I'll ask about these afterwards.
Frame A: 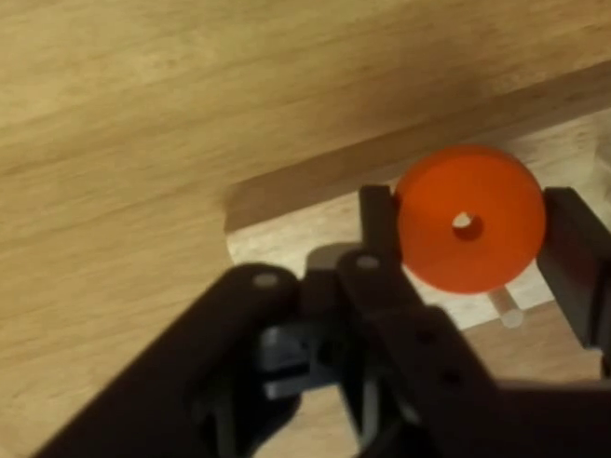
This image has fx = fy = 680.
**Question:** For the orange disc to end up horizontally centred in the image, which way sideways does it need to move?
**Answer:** left

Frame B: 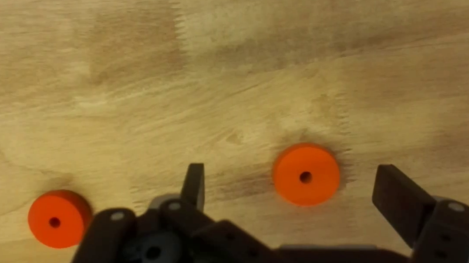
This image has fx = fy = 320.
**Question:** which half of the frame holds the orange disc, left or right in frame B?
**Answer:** right

